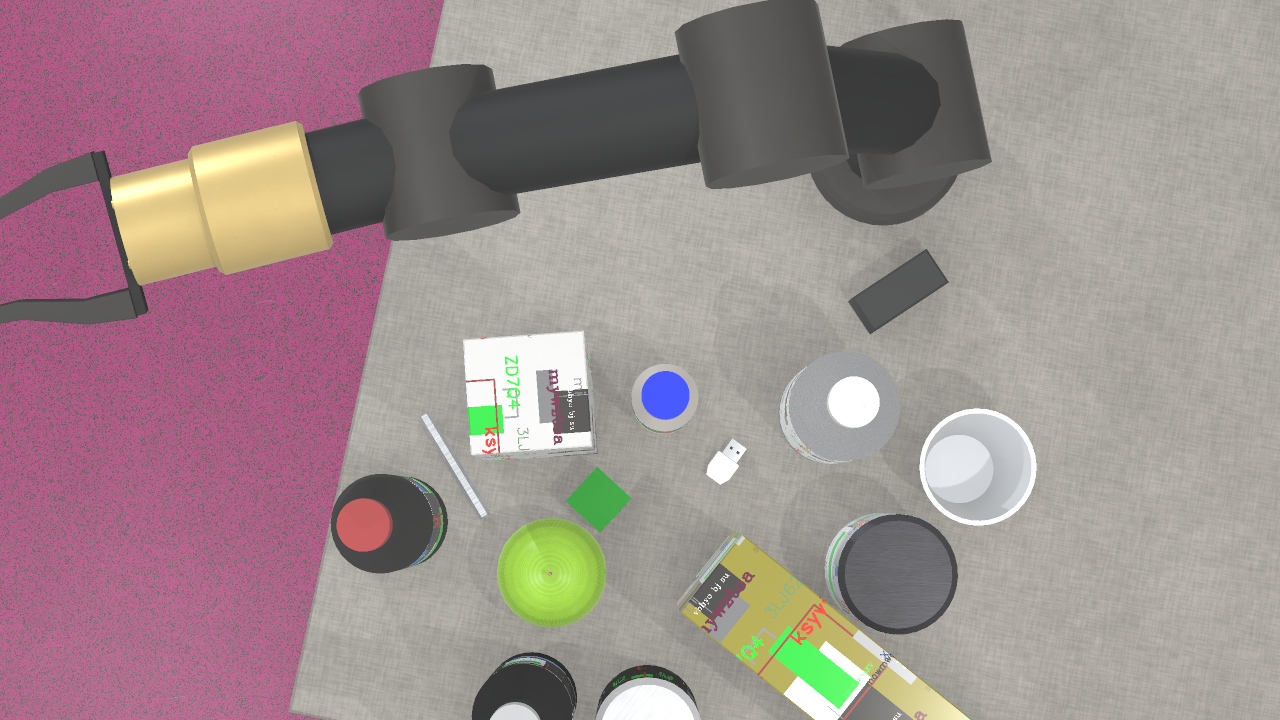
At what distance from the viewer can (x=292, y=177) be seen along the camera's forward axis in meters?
1.316

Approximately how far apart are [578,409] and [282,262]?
0.934 meters

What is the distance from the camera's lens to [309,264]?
225.7 centimetres

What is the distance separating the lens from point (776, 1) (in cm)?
123.8

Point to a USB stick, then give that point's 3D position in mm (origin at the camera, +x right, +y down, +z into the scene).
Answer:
(725, 462), at (56, 67, 1585)

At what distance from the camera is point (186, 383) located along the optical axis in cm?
225.0

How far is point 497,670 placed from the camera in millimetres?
1486

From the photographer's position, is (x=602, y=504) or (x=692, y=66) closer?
(x=692, y=66)

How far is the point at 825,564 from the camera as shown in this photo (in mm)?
1580

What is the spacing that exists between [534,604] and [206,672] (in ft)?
2.605

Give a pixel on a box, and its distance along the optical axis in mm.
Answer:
(530, 396), 1381 mm

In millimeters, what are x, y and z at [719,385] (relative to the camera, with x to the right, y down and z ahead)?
(53, 17, 1595)

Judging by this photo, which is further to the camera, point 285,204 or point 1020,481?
point 1020,481

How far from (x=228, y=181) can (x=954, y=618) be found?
576 mm

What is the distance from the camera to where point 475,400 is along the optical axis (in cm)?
138.1

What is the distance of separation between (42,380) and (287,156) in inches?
39.69

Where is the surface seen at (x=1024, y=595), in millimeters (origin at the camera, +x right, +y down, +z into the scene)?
(253, 155, 1588)

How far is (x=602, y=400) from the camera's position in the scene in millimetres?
1595

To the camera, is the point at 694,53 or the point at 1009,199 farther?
the point at 1009,199
